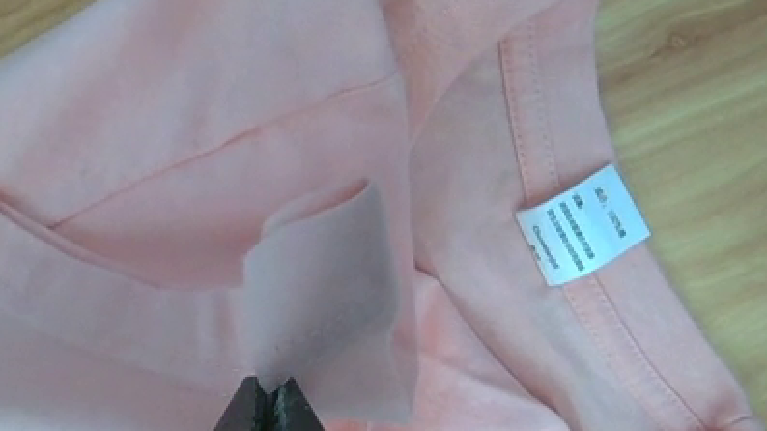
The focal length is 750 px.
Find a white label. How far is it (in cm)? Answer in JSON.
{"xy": [588, 225], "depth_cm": 22.4}
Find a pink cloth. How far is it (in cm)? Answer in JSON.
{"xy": [261, 167], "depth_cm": 23.0}
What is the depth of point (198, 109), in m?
0.230
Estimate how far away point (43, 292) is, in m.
0.251
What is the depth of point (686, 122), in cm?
21.8
